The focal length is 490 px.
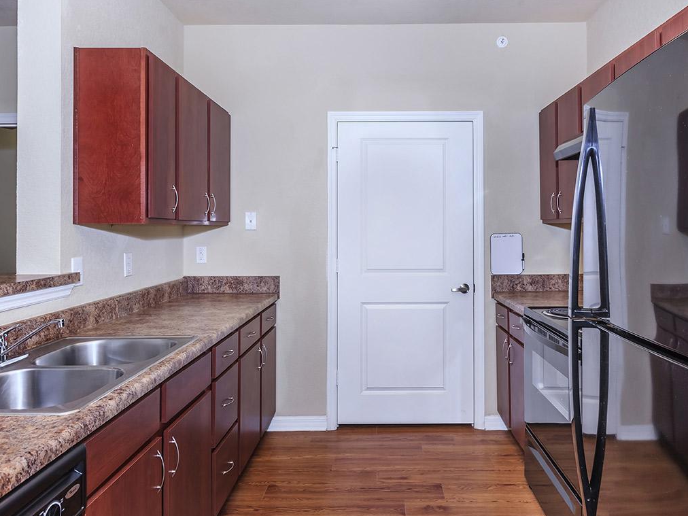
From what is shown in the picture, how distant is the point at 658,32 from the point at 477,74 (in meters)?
1.31

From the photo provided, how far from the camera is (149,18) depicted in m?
2.76

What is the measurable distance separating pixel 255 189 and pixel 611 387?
8.56 ft

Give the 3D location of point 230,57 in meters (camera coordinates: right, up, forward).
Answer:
(-0.77, 1.36, 3.28)

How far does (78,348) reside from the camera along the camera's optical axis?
1.79m

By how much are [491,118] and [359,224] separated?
1.13m

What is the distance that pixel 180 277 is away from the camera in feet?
10.7

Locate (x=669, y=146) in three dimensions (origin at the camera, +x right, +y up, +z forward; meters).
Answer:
(0.58, 0.20, 0.87)

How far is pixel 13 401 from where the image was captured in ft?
4.73

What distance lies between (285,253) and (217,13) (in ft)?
5.21

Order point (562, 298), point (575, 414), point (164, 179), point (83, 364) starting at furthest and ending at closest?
1. point (562, 298)
2. point (164, 179)
3. point (83, 364)
4. point (575, 414)

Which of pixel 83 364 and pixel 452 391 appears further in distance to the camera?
pixel 452 391

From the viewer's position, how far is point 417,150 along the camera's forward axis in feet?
10.7

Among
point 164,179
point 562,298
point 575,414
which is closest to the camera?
point 575,414

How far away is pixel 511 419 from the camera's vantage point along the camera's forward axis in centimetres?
294

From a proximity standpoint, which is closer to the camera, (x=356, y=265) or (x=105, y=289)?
(x=105, y=289)

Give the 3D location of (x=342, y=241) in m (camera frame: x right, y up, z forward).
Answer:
(-0.01, 0.11, 3.28)

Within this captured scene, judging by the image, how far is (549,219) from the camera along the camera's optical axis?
9.96ft

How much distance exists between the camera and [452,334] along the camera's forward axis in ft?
10.7

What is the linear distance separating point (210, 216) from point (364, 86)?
1359mm

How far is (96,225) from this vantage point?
2.21 m

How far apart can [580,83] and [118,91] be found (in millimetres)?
2304
